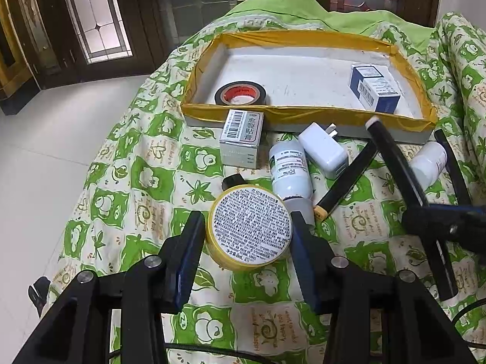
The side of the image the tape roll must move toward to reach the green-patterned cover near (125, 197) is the left.
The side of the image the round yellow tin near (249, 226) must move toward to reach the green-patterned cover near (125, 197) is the left.
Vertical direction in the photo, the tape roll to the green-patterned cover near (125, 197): down.
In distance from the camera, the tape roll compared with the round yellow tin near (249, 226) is farther.
